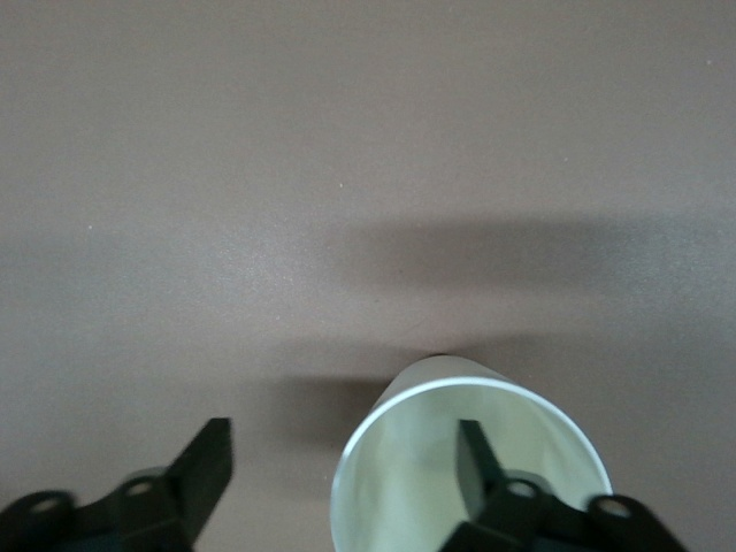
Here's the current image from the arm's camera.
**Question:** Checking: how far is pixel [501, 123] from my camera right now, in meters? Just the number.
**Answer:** 0.196

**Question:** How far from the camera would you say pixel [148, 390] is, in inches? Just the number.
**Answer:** 8.4

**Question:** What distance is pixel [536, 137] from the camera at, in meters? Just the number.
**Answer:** 0.195

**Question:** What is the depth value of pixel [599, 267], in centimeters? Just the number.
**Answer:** 19.5

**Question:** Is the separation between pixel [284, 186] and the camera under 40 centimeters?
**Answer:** Yes.

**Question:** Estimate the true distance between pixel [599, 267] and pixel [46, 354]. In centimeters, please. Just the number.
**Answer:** 26.4

